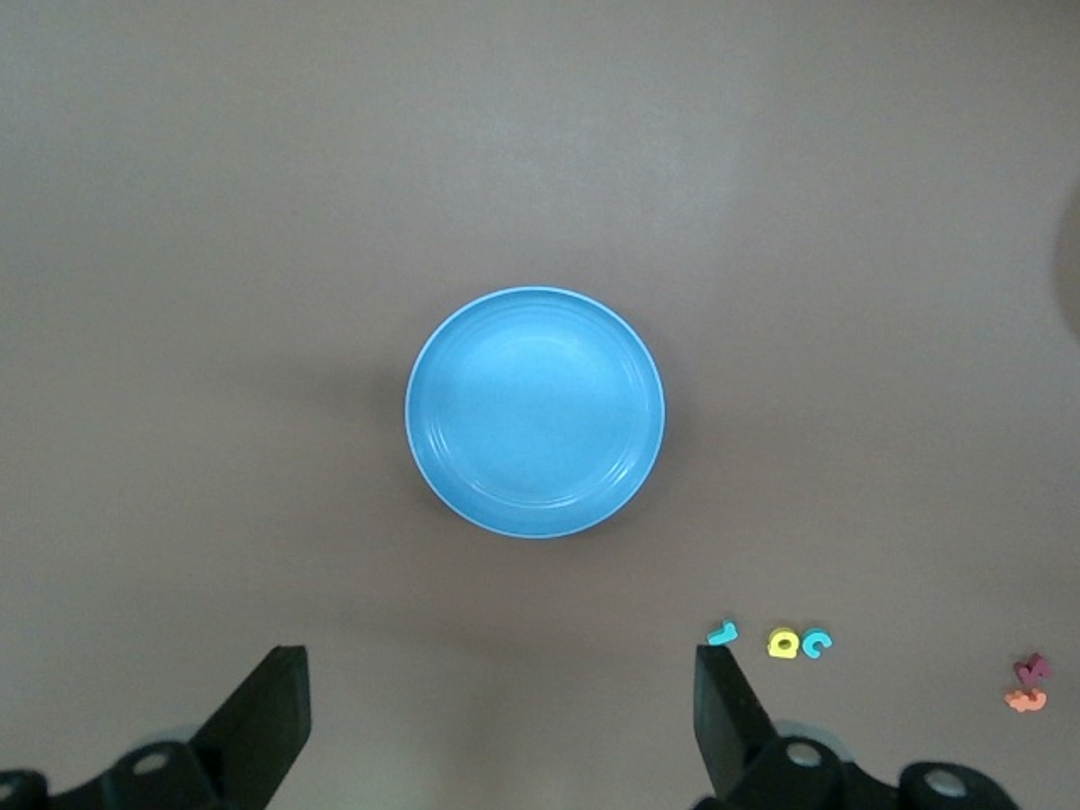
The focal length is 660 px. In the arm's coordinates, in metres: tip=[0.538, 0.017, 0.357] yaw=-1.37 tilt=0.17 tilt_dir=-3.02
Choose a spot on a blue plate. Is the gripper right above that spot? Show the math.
Blue plate: at (534, 400)
Spot straight below the gripper: (537, 376)
Error right in the image ≈ -0.003 m
Error up in the image ≈ -0.019 m
Image right, in the arm's axes = (cos(yaw), sin(yaw)) = (cos(-1.37), sin(-1.37)) = (0.199, -0.980)
Image up, in the arm's axes = (-sin(yaw), cos(yaw)) = (0.980, 0.199)
Move = error right * image right + error up * image up = -0.003 * (0.199, -0.980) + (-0.019) * (0.980, 0.199) = (-0.019, -0.001) m
New position = tip + move = (0.538, 0.017) + (-0.019, -0.001) = (0.519, 0.016) m
Distance to move = sqrt((-0.019)^2 + (-0.001)^2) = 0.019 m
Lined up (within 0.02 m)? 0.019 < 0.02, so yes
